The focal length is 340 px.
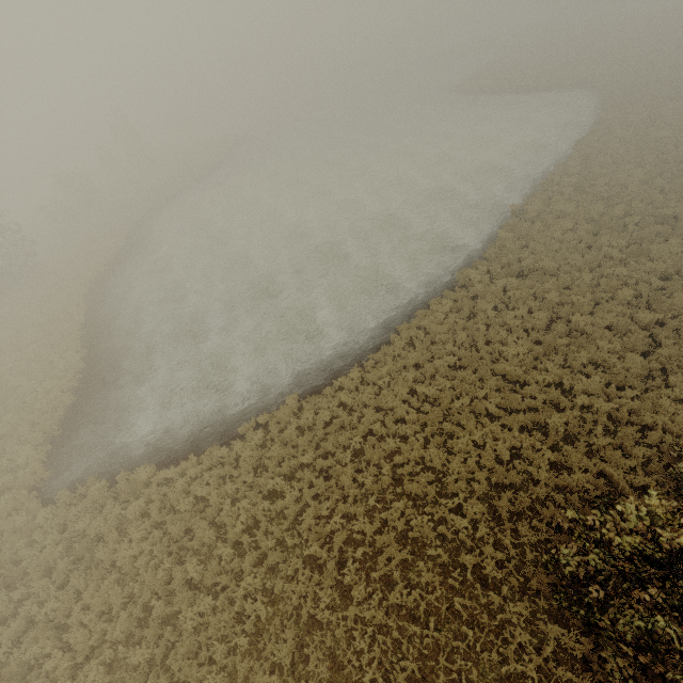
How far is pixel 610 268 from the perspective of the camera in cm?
1566

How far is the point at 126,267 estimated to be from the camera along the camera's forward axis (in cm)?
2842

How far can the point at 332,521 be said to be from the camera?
33.5 ft

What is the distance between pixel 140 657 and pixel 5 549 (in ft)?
24.6

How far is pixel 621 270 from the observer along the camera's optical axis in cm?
1505

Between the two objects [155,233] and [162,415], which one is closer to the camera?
[162,415]

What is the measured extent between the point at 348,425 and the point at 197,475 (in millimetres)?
5916

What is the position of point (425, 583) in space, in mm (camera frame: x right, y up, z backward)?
(2240, -6464, -9133)

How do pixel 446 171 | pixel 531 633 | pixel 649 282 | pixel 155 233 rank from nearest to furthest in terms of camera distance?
pixel 531 633
pixel 649 282
pixel 446 171
pixel 155 233

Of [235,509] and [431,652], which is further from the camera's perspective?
[235,509]

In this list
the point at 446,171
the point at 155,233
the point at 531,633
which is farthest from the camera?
the point at 155,233

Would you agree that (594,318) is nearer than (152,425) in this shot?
Yes

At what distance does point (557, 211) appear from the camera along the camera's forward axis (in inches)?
782

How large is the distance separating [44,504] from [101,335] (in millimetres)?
11104

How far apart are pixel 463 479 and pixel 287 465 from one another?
19.5 feet

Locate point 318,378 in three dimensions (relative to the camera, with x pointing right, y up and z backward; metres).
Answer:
(-1.02, -1.64, -15.19)

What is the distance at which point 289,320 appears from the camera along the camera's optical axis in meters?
18.9

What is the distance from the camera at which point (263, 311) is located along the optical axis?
790 inches
